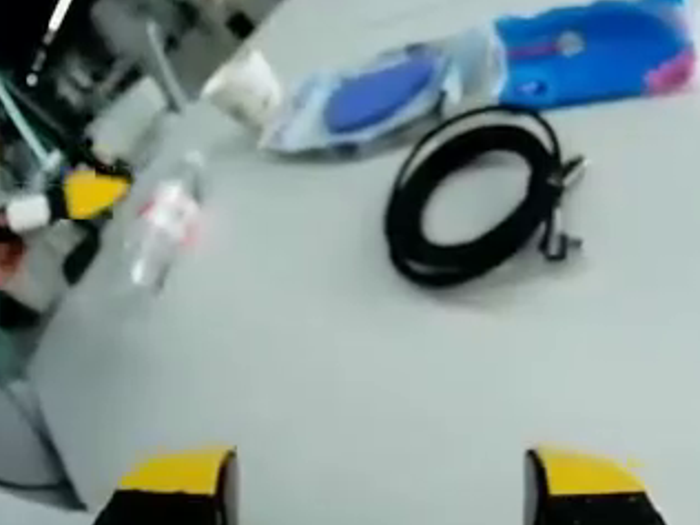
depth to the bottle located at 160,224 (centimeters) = 42
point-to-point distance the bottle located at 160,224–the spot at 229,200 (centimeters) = 7
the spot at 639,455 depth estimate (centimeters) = 13
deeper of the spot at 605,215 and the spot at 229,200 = spot at 229,200
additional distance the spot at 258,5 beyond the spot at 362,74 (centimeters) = 346
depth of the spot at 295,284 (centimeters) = 30
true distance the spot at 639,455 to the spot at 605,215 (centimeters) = 11
